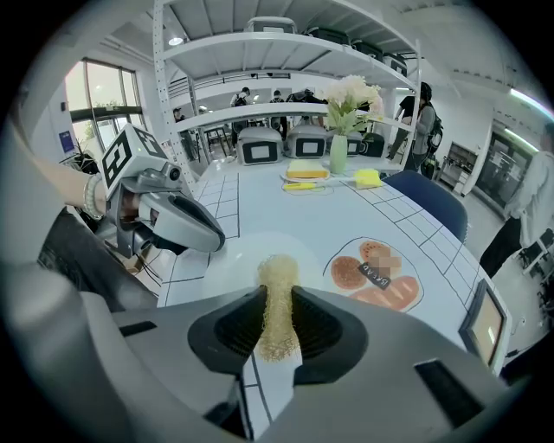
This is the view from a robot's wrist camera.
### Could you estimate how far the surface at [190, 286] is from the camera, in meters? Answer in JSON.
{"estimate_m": 0.155}

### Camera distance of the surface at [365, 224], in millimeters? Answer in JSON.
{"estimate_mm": 225}

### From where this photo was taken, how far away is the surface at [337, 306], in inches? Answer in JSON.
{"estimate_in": 2.6}

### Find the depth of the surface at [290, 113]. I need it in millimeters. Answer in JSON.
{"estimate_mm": 680}

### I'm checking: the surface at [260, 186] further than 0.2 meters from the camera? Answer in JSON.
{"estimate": true}

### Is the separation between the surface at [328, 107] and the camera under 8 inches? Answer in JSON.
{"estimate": false}

